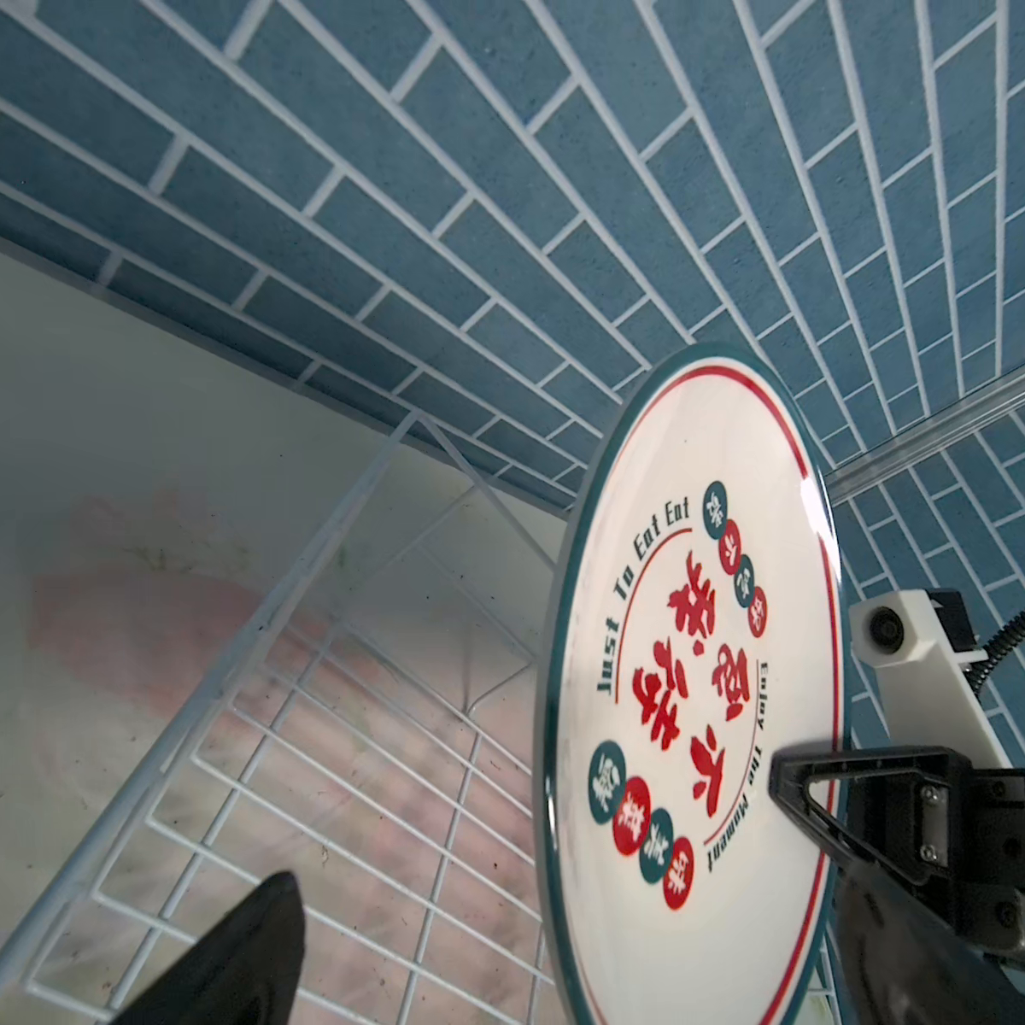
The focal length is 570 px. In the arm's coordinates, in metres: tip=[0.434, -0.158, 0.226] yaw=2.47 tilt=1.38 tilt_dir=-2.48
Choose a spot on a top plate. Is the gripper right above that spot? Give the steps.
Top plate: pixel (694, 677)
Spot straight below the gripper: below the image
Gap right in the image ≈ 0.058 m
Gap up in the image ≈ 0.069 m
Image right, in the arm's axes = (cos(yaw), sin(yaw)) = (cos(2.47), sin(2.47)) = (-0.783, 0.622)
Image up, in the arm's axes = (-sin(yaw), cos(yaw)) = (-0.622, -0.783)
Move = gap right × image right + gap up × image up = 0.058 × (-0.783, 0.622) + 0.069 × (-0.622, -0.783) = (-0.088, -0.018) m
Target = tip + move = (0.434, -0.158) + (-0.088, -0.018) = (0.346, -0.176) m
Length of the move = √((-0.088)² + (-0.018)²) = 0.090 m
Lined up (within 0.02 m)? 0.090 ≥ 0.02, so no
